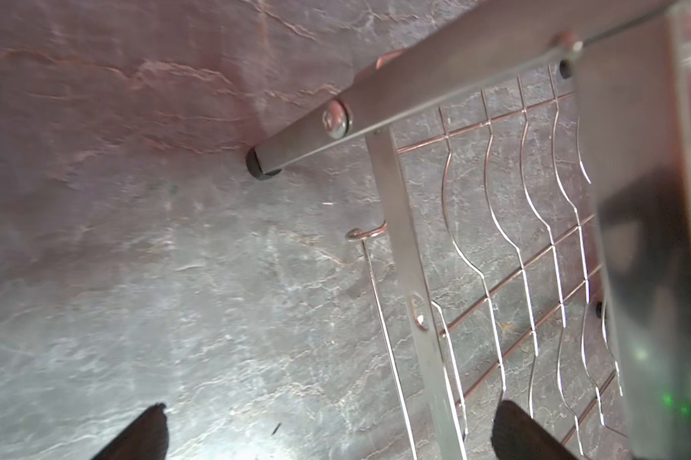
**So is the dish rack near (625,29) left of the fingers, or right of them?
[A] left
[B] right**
B

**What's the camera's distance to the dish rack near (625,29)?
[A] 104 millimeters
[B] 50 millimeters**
B

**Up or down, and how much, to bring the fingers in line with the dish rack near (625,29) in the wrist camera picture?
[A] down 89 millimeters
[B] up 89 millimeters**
B

